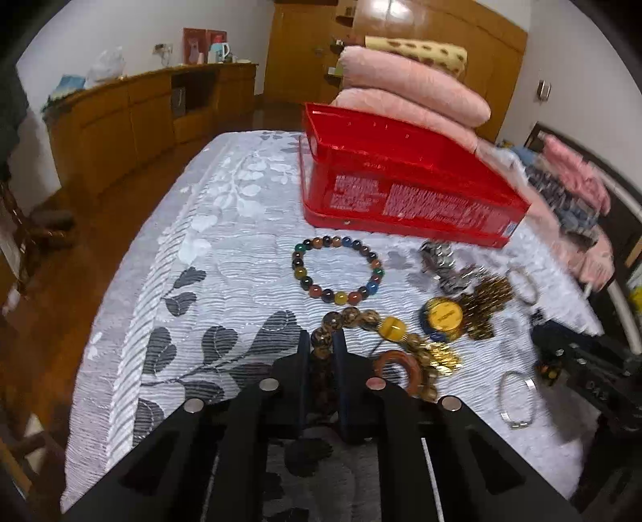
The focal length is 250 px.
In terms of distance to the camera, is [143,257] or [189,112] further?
[189,112]

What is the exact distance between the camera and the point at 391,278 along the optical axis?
0.17 m

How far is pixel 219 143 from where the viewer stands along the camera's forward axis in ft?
1.02

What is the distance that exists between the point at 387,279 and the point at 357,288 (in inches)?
1.00

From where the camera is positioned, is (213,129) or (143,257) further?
(213,129)

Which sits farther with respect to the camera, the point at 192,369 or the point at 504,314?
the point at 504,314

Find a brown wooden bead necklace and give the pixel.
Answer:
(353, 319)

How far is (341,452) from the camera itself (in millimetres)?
89

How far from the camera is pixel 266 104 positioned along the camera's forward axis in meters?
2.81

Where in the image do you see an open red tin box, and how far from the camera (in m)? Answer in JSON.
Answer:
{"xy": [401, 188], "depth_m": 0.175}

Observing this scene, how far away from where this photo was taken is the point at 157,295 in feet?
0.42

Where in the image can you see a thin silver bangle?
(517, 397)

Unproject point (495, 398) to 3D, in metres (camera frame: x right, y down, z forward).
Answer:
(0.112, 0.080, 0.113)

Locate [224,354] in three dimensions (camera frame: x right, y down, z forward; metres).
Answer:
(-0.049, 0.041, 0.114)

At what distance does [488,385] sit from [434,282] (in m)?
0.09

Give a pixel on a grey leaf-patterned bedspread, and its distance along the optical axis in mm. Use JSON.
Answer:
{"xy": [224, 225], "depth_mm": 181}

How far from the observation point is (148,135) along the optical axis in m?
1.08

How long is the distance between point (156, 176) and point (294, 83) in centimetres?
299.1

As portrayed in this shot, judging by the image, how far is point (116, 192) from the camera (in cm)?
97.1

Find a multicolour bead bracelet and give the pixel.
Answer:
(337, 269)

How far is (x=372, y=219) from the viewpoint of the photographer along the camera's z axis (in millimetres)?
195

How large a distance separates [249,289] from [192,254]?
53 mm
